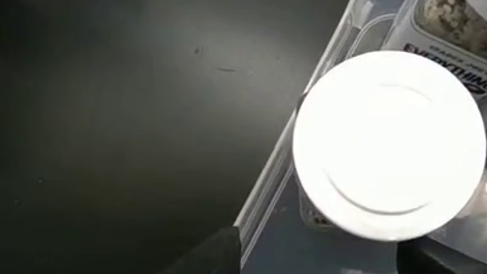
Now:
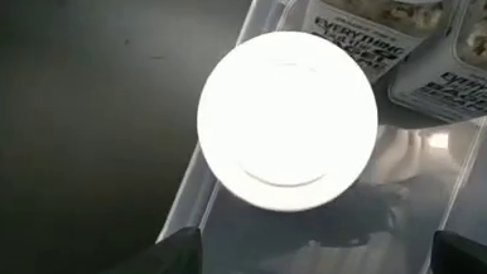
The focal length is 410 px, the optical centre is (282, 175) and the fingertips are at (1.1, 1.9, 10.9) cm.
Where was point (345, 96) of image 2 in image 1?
[455, 126]
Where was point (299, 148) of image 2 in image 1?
[399, 174]
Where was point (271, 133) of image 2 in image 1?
[371, 155]
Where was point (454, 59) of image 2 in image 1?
out of view
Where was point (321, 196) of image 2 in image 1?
[417, 229]
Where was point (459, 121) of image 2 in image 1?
out of view
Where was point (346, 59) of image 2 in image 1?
[460, 88]
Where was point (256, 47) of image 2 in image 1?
[365, 65]
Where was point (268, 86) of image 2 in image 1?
[373, 107]
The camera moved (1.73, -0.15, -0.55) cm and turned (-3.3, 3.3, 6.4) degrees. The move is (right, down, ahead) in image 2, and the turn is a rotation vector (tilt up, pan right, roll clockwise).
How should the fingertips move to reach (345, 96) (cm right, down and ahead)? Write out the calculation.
Same point in image 1: (455, 126)
Lens distortion: small
With the camera's turn undone = (455, 126) rotated by (3.3, -3.3, -6.4) degrees = (422, 86)
Disparity in x = 422 - 345 = 77 px
Pixels from centre = 422 - 282 = 140 px
Depth = (focal length * move right - pixels from centre * move ahead) / disparity = (410 * 1.73 - 140 * (-0.55)) / 77 = (709.3 - (-77)) / 77 = 786.3 / 77 = 10.2 cm
Right of the camera = (x - centre x) * depth / focal length = (345 - 282) * 10.2 / 410 = 1.6 cm
Down from the camera = (y - centre y) * depth / focal length = (96 - 175) * 10.2 / 410 = -2.0 cm
From the fingertips = (right, down, depth) - fingertips = (1.6, -2.0, 10.2) - (1.1, 1.9, 10.9) = (0.5, -3.9, -0.7) cm
If I closed now, would that point be between the fingertips? no
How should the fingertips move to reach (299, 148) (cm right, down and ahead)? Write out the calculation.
Same point in image 1: (399, 174)
Lens distortion: small
With the camera's turn undone = (399, 174) rotated by (3.3, -3.3, -6.4) degrees = (372, 139)
Disparity in x = 372 - 299 = 73 px
Pixels from centre = 372 - 282 = 90 px
Depth = (focal length * move right - pixels from centre * move ahead) / disparity = (410 * 1.73 - 90 * (-0.55)) / 73 = (709.3 - (-49.5)) / 73 = 758.8 / 73 = 10.4 cm
Right of the camera = (x - centre x) * depth / focal length = (299 - 282) * 10.4 / 410 = 0.4 cm
Down from the camera = (y - centre y) * depth / focal length = (148 - 175) * 10.4 / 410 = -0.7 cm
From the fingertips = (right, down, depth) - fingertips = (0.4, -0.7, 10.4) - (1.1, 1.9, 10.9) = (-0.7, -2.6, -0.5) cm
If I closed now, would that point be between the fingertips? no
